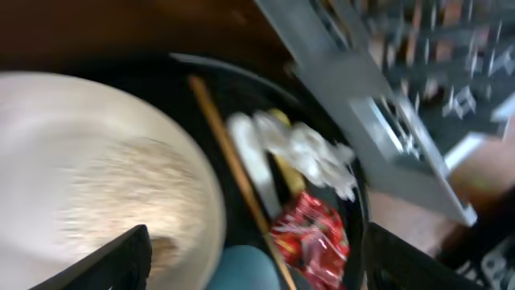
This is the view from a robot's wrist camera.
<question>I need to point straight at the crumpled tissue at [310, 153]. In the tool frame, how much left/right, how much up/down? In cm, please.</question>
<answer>right: 4.2, then down: 2.8</answer>
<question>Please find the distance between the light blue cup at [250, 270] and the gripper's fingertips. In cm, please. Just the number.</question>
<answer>17.0</answer>
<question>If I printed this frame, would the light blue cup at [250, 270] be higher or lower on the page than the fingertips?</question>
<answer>lower</answer>
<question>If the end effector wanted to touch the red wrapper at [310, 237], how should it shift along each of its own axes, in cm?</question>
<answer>right: 4.6, then down: 10.5, then forward: 10.4</answer>
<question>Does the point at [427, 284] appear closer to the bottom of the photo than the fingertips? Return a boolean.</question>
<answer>true</answer>
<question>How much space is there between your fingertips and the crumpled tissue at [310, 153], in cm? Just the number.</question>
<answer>13.1</answer>
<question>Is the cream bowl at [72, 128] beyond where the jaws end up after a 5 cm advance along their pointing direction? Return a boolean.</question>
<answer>true</answer>
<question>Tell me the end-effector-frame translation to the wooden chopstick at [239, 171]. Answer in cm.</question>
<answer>left: 1.7, then down: 4.8, then forward: 12.4</answer>
